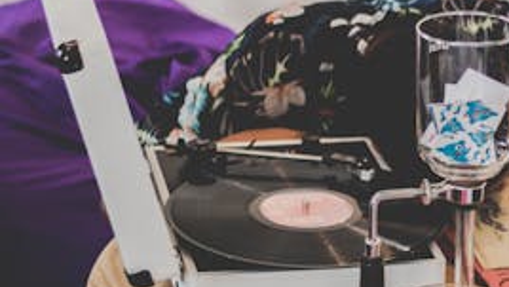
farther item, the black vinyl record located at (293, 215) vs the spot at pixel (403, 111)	The spot at pixel (403, 111)
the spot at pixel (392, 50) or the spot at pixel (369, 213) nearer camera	The spot at pixel (369, 213)
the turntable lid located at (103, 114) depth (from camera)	1.93m
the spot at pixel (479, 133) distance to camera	2.11m
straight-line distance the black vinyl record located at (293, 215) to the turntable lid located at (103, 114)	0.33m
